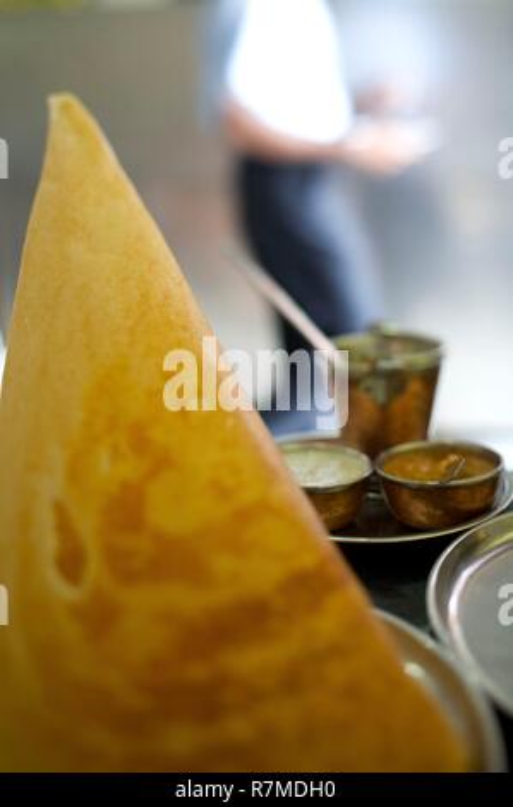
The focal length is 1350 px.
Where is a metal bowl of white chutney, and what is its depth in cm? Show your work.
Location: (330, 476)
Edge pixels: (297, 440), (357, 512)
Apparent size = sqrt((357 - 297)^2 + (512 - 440)^2) = 94 px
True size ≈ 6.3 cm
Distance = focal length * true size / apparent size = 1350 * 6.3 / 94 = 90.5 cm
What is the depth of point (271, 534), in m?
0.632
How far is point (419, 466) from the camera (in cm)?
91.0
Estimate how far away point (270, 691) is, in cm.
61.6
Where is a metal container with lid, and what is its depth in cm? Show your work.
Location: (390, 387)
Edge pixels: (374, 455), (398, 330)
Apparent size = sqrt((398 - 374)^2 + (455 - 330)^2) = 127 px
True size ≈ 9.2 cm
Distance = focal length * true size / apparent size = 1350 * 9.2 / 127 = 97.8 cm
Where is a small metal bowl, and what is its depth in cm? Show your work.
Location: (440, 493)
Edge pixels: (381, 488), (500, 483)
Apparent size = sqrt((500 - 381)^2 + (488 - 483)^2) = 119 px
True size ≈ 7.6 cm
Distance = focal length * true size / apparent size = 1350 * 7.6 / 119 = 86.2 cm
